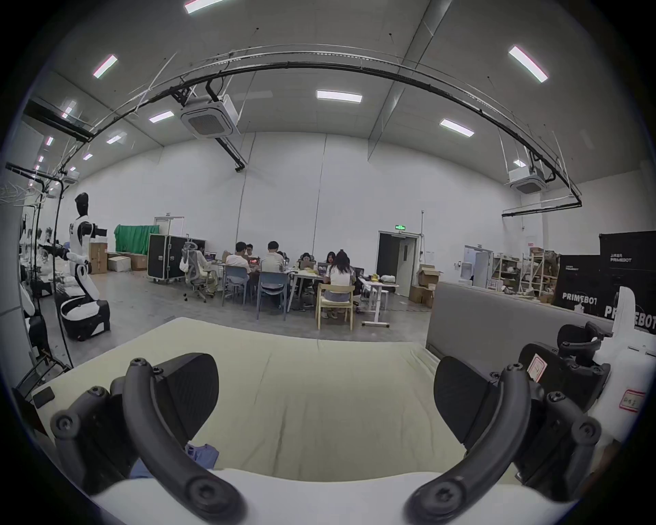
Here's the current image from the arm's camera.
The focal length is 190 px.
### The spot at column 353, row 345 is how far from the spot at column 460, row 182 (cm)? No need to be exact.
821 cm

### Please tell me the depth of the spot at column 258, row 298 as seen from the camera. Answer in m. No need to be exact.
3.03 m

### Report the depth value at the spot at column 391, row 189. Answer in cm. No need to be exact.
617 cm

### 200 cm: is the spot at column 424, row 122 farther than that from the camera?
Yes

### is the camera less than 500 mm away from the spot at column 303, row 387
No

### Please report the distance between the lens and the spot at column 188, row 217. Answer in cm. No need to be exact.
580 cm

